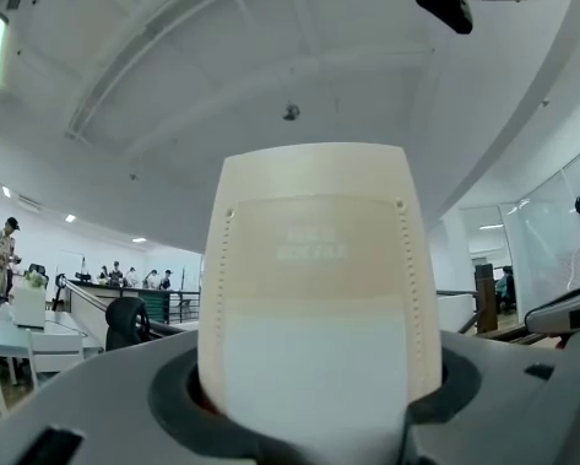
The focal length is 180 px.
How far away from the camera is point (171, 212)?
4216mm

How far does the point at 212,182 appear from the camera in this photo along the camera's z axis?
418.5 centimetres

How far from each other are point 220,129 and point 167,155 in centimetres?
136.2

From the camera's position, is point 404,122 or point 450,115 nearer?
point 450,115

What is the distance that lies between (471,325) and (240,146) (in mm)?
4203

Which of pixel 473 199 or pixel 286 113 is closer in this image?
pixel 286 113

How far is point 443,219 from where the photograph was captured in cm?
246.0

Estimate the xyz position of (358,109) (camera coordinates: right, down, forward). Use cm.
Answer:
(97.8, -185.5, 233.1)

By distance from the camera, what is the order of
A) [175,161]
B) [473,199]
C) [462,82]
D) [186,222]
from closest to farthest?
[462,82] < [473,199] < [175,161] < [186,222]

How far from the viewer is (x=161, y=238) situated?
13.333 ft

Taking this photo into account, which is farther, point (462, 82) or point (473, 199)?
point (473, 199)

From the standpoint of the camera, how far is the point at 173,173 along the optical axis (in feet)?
12.486

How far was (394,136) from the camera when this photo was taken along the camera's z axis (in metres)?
2.722

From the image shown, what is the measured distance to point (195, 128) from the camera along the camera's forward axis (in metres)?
2.728

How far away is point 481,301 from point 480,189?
2.097m

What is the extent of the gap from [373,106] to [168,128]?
10.850 ft

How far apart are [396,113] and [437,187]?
1.320 meters

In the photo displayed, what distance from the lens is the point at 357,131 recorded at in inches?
108.29

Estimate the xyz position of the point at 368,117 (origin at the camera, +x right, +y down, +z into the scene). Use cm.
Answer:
(118.0, -182.5, 243.5)

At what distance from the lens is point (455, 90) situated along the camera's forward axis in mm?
1150

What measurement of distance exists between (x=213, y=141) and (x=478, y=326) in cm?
465.9

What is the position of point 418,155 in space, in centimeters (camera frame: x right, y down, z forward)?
(213.8, -132.9, 251.7)

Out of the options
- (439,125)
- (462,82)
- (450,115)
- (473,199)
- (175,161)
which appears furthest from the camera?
(175,161)
